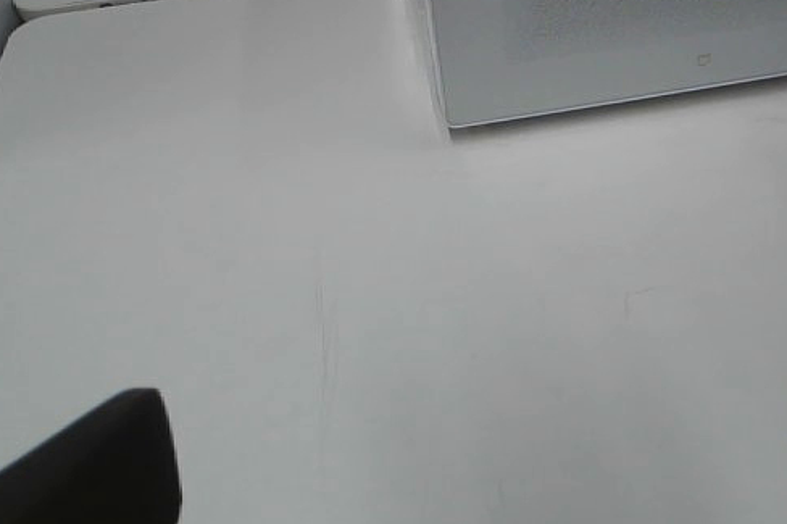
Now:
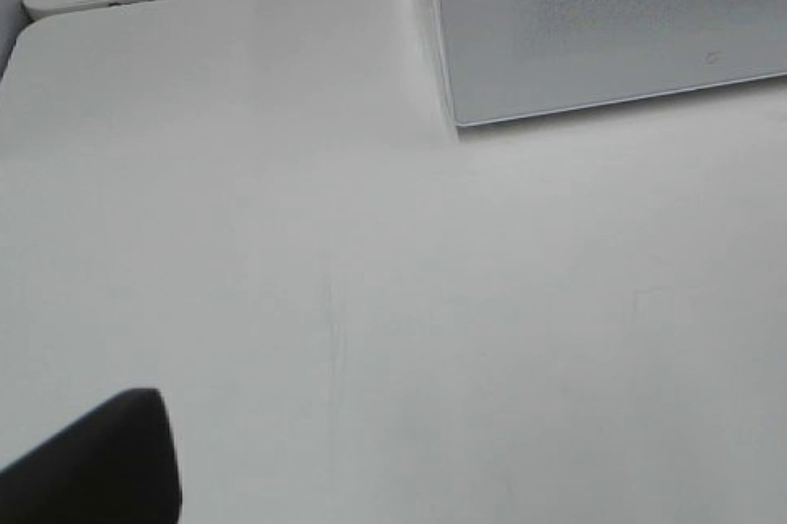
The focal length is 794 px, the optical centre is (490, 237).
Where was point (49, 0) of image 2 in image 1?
[40, 1]
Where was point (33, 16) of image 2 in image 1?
[24, 17]
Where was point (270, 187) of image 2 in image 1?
[263, 189]
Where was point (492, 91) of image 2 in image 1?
[486, 92]
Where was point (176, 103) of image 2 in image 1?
[169, 105]
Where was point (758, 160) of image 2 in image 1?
[751, 162]
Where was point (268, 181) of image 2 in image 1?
[261, 183]
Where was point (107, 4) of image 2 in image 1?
[99, 4]
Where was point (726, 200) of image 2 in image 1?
[719, 202]
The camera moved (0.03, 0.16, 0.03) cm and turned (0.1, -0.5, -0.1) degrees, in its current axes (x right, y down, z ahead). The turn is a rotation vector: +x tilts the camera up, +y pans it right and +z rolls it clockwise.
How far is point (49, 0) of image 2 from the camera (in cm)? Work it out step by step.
In image 1: (40, 1)
Lens distortion: small
Corrected for the turn = (40, 1) rotated by (-0.1, 0.5, 0.1) degrees = (50, 3)
Parallax in y = 3 − 0 = 3 px, too small to triangulate
Depth ≈ 70.4 cm
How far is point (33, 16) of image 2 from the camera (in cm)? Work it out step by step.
In image 1: (24, 17)
Lens distortion: small
Corrected for the turn = (24, 17) rotated by (-0.1, 0.5, 0.1) degrees = (34, 19)
Parallax in y = 19 − 16 = 3 px, too small to triangulate
Depth ≈ 70.2 cm
